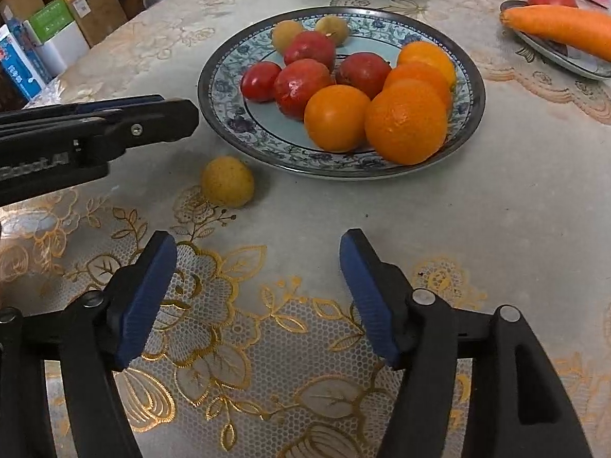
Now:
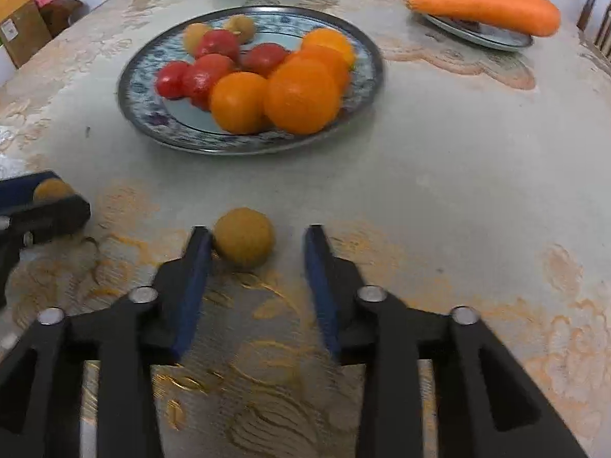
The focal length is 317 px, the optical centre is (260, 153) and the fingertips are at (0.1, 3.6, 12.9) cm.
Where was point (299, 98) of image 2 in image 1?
[406, 123]
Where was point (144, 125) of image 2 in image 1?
[228, 131]
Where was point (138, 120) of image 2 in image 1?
[221, 124]
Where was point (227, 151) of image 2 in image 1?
[320, 173]
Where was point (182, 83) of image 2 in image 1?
[273, 88]
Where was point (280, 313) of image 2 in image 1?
[355, 347]
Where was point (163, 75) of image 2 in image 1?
[251, 76]
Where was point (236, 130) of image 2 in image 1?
[331, 148]
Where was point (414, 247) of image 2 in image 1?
[494, 290]
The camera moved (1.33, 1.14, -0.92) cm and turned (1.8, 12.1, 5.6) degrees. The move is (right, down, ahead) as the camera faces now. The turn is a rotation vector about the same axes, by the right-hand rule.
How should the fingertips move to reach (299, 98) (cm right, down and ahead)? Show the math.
Match in image 1: (406, 123)
Lens distortion: too large to triangulate
Depth by eye ≈ 12.8 cm
Right of the camera = (x - centre x) · depth / focal length = (299 - 260) · 12.8 / 317 = 1.6 cm
Down from the camera = (y - centre y) · depth / focal length = (98 - 153) · 12.8 / 317 = -2.2 cm
Offset = (right, down, depth) - fingertips = (1.6, -2.2, 12.8) - (0.1, 3.6, 12.9) = (1.5, -5.8, -0.1) cm
Is that point where the fingertips would close? no
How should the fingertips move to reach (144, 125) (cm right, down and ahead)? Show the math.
Match in image 1: (228, 131)
Lens distortion: too large to triangulate
Depth by eye ≈ 17.0 cm
Right of the camera ≈ -6.5 cm
Down from the camera ≈ -1.6 cm
Offset = (right, down, depth) - fingertips = (-6.5, -1.6, 17.0) - (0.1, 3.6, 12.9) = (-6.6, -5.2, 4.1) cm
Is that point where the fingertips would close? no
